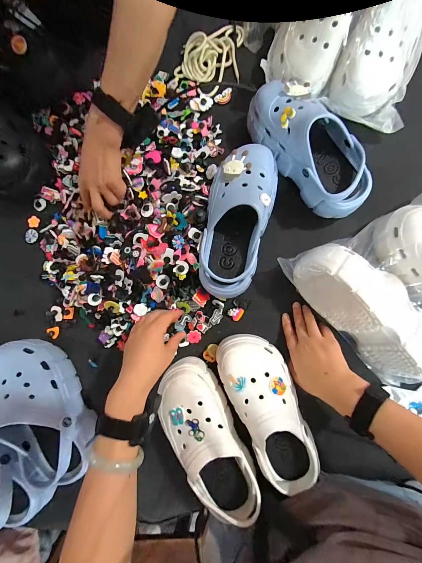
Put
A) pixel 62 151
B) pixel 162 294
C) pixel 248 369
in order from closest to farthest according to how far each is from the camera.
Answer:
pixel 248 369, pixel 162 294, pixel 62 151

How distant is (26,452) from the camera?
0.408m

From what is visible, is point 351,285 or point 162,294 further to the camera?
point 162,294

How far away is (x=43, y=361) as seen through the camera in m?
0.437

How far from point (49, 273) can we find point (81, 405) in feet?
0.829

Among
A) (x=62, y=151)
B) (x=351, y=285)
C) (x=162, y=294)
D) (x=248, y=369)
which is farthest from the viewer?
(x=62, y=151)

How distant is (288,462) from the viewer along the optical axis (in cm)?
39.8

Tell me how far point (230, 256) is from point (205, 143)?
0.236 m

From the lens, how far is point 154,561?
0.551 metres

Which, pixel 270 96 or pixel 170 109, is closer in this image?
pixel 270 96

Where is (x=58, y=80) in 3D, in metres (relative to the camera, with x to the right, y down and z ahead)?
(-0.305, -0.403, 0.502)

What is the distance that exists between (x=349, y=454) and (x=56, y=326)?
0.594m

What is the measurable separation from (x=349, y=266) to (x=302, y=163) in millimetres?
185

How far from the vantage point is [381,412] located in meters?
0.307

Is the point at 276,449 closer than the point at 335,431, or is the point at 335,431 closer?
the point at 276,449

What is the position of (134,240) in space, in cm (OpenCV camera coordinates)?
(-12.9, -7.0, 42.5)

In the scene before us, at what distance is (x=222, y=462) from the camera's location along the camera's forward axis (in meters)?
0.422

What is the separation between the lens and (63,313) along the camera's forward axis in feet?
1.617

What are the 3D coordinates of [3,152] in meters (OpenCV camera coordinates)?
(-0.359, -0.224, 0.433)

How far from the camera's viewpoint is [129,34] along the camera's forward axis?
304mm

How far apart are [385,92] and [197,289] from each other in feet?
1.527

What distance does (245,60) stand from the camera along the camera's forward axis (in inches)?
20.16

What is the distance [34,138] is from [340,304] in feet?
2.004
